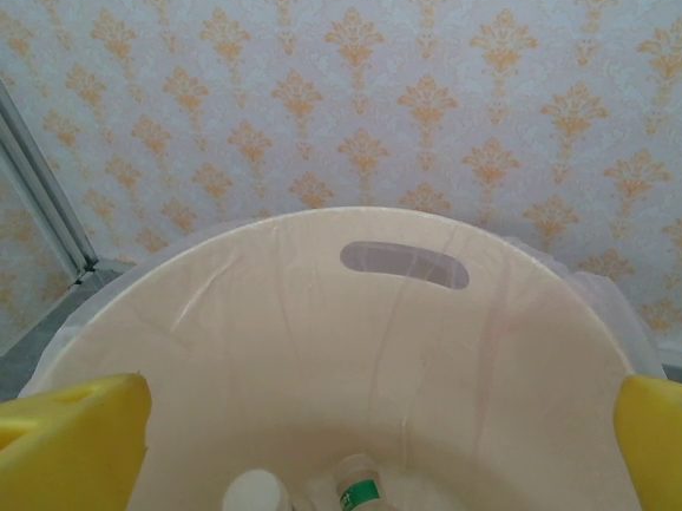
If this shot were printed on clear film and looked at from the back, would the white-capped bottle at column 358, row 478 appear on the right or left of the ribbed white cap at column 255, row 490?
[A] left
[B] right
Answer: A
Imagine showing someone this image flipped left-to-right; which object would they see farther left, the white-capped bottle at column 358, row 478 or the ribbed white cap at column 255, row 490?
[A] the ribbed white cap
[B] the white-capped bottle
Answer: B
